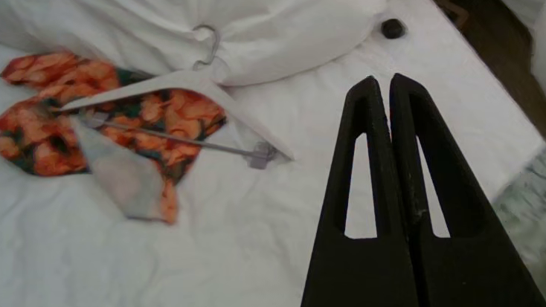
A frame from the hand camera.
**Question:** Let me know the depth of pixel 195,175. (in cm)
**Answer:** 89.9 cm.

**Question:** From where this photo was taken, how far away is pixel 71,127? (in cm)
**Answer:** Around 93.6 cm.

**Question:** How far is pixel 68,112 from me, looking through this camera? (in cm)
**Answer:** The depth is 96.3 cm.

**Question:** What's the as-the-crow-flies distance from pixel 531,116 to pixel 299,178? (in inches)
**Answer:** Looks like 48.0 in.

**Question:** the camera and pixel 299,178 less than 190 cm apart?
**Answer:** yes

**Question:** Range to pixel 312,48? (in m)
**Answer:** Estimated at 0.994 m.

